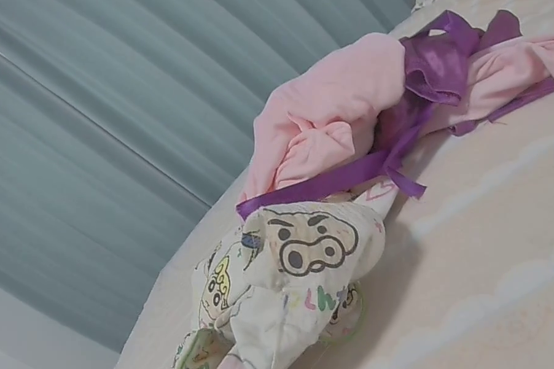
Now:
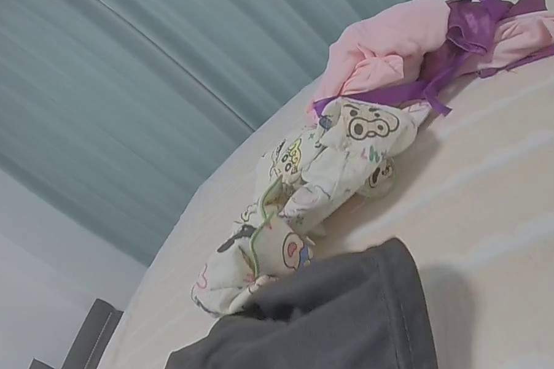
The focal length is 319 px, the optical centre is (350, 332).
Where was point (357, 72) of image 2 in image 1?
[291, 153]
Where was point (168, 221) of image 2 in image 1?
[136, 306]
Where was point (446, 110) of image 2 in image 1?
[418, 190]
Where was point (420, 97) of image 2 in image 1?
[380, 174]
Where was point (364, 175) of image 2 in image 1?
[316, 331]
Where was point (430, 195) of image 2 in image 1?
[422, 350]
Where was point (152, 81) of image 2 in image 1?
[102, 165]
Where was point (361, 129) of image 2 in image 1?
[299, 259]
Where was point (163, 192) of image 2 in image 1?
[127, 277]
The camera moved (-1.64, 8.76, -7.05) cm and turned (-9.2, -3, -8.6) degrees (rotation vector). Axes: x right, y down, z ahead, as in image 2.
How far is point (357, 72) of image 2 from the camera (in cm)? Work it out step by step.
Same point in image 1: (291, 153)
Lens distortion: too large to triangulate
Depth ≈ 25.4 cm
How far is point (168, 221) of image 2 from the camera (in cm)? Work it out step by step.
Same point in image 1: (136, 306)
Lens distortion: too large to triangulate
Depth ≈ 206.3 cm
